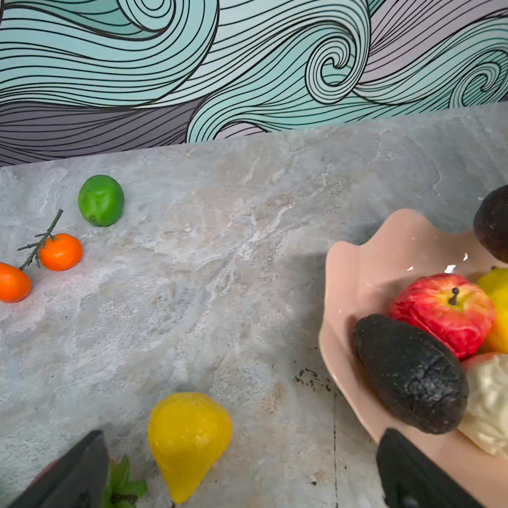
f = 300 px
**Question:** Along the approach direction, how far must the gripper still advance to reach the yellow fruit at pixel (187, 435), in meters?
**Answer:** 0.063 meters

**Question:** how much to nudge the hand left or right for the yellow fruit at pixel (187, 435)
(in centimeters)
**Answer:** left 3.3 centimeters

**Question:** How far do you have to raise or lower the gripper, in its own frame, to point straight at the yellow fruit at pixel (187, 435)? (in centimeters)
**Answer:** down 8.2 centimeters

